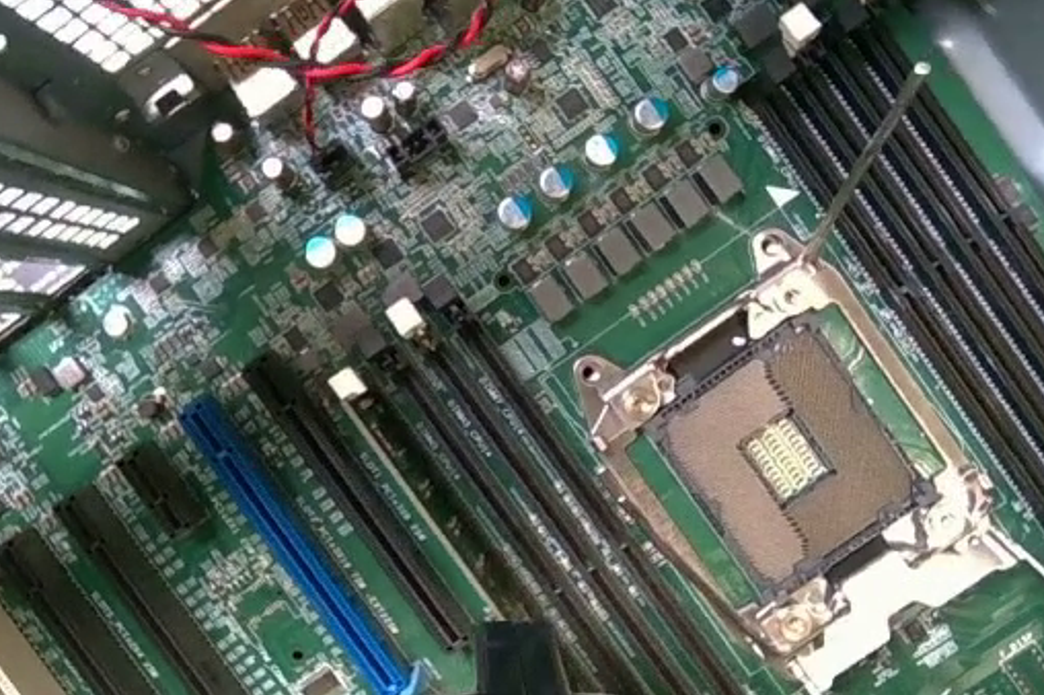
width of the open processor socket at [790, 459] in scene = 78 mm.
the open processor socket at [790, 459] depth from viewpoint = 209 mm.
